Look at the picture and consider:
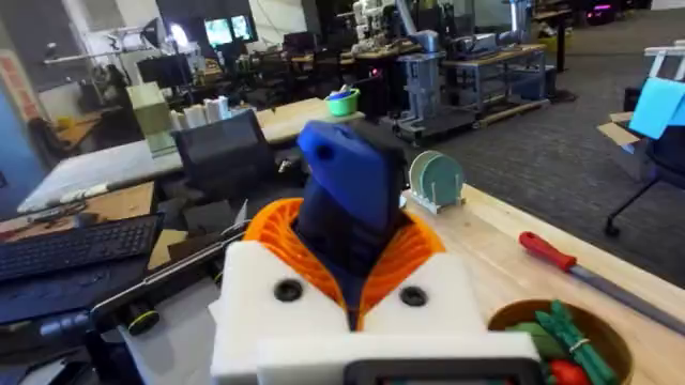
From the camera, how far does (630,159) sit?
9.256 feet

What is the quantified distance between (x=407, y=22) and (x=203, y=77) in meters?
2.532

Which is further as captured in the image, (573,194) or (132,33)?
(132,33)

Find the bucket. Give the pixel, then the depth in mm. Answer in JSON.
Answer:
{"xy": [344, 104], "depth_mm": 2410}

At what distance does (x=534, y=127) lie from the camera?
161.36 inches

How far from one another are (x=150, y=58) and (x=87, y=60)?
4.916 ft

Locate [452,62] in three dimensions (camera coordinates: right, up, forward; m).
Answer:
(1.181, 1.400, 4.405)

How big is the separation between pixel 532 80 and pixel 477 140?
132.5 centimetres

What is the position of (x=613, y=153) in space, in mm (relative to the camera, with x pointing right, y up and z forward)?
(2117, 264, 3103)

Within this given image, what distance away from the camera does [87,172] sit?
2.264 metres

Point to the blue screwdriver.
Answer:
(348, 193)

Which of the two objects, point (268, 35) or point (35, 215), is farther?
point (268, 35)

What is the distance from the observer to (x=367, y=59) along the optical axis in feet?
15.956

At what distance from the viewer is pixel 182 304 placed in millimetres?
285

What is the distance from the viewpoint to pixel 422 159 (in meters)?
0.935

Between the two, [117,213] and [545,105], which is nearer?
[117,213]

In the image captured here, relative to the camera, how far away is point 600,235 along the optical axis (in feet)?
7.458

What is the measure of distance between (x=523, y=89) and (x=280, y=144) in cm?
367.4

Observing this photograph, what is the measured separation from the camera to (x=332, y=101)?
2407mm
